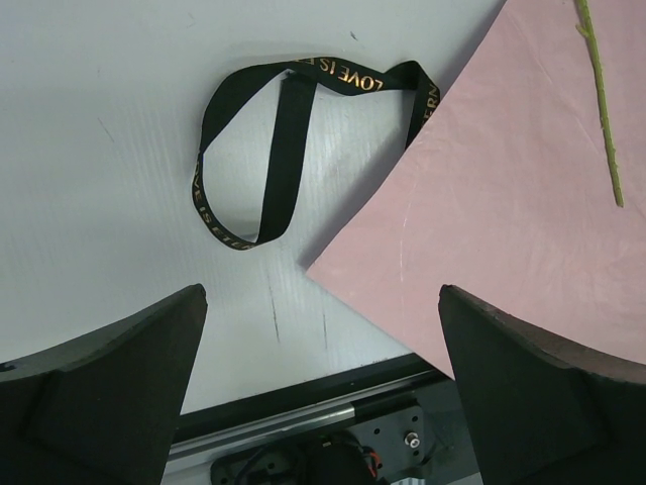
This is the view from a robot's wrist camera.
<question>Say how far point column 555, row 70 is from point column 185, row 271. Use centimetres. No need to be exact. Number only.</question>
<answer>36</answer>
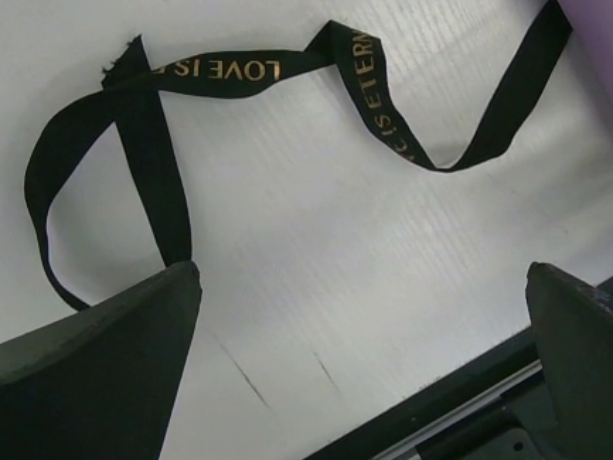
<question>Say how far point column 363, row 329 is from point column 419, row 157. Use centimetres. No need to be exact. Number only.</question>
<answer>11</answer>
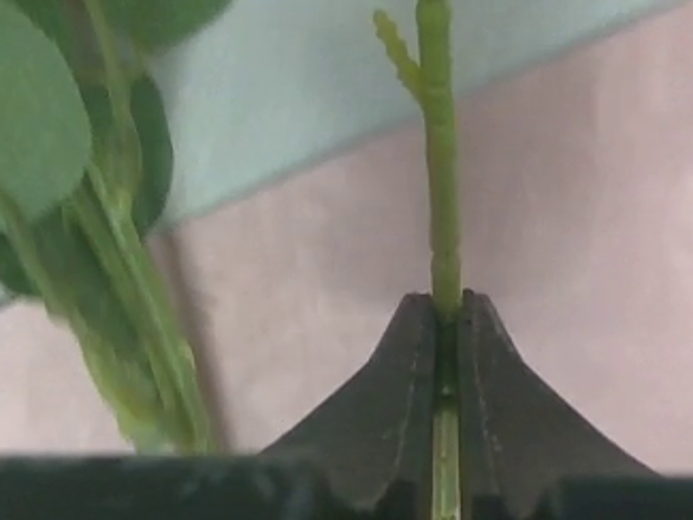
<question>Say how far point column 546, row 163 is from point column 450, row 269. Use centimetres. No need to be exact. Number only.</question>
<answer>3</answer>
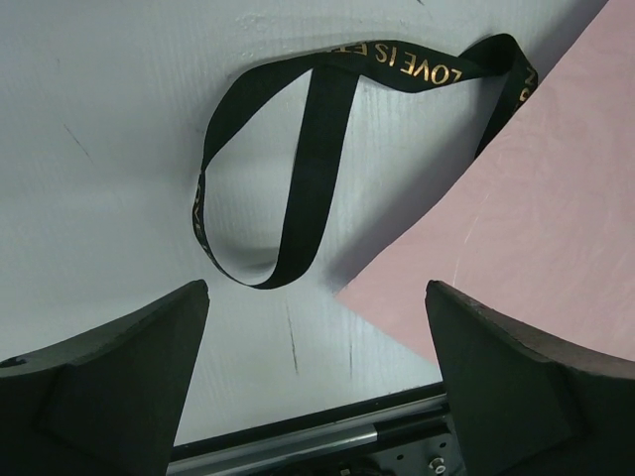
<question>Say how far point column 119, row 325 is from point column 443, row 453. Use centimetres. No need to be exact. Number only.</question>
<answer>35</answer>
